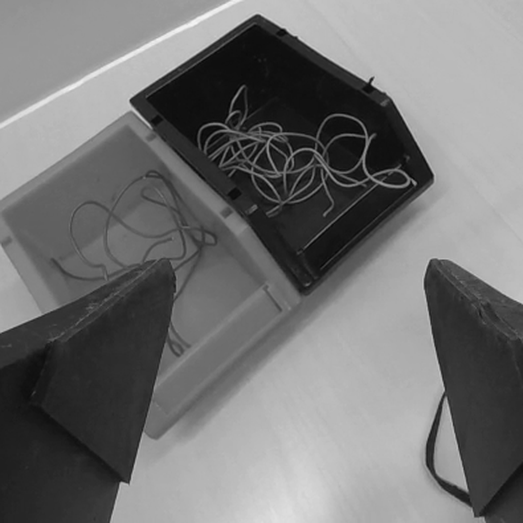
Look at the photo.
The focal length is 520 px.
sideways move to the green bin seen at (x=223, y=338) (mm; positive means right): -51
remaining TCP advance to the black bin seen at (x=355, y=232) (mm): 117
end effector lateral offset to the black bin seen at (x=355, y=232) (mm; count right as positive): 30
